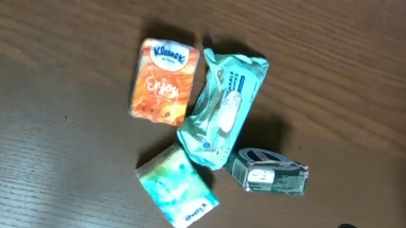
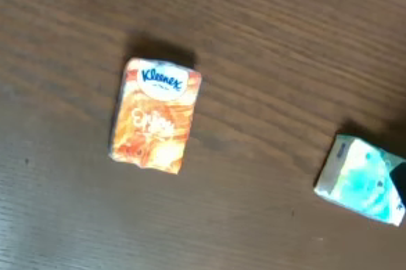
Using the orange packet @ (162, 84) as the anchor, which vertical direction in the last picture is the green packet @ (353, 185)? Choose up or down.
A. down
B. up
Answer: A
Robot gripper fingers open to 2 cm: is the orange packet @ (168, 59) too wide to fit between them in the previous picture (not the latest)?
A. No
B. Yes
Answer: B
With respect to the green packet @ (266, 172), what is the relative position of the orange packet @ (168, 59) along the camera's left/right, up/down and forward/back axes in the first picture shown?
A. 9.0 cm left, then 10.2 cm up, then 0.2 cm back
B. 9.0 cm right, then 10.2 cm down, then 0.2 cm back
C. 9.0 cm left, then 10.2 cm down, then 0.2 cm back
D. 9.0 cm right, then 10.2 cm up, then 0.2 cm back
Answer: A
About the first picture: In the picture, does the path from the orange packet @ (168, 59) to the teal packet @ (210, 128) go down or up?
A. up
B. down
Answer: B
